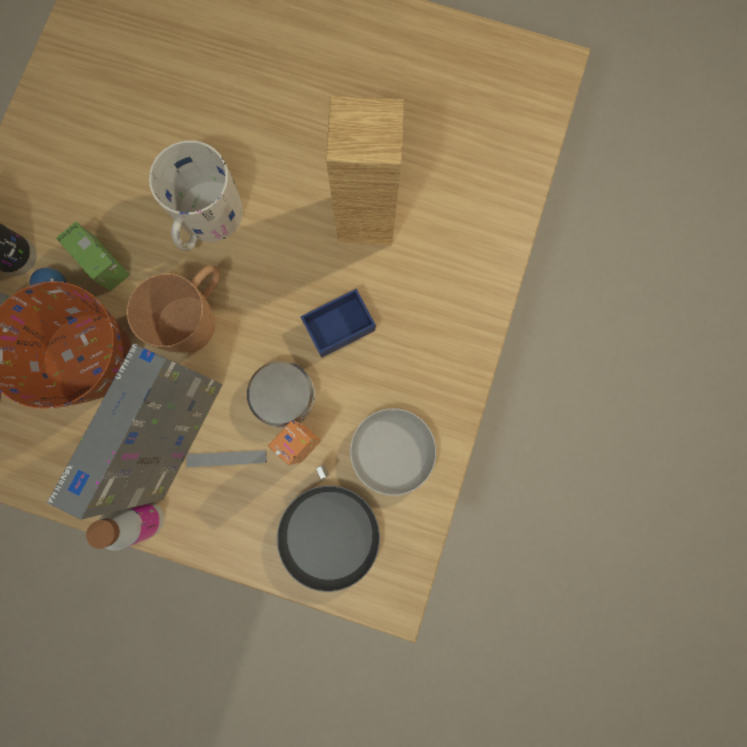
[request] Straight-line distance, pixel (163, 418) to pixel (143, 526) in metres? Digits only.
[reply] 0.149
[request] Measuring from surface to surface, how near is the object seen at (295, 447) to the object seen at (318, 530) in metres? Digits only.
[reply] 0.035
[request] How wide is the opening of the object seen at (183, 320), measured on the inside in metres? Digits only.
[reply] 0.089
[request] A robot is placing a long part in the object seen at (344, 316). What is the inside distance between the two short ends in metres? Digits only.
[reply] 0.075
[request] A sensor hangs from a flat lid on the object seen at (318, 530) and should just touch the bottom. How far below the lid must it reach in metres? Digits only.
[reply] 0.023
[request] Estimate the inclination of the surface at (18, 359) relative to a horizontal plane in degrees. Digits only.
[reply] 79
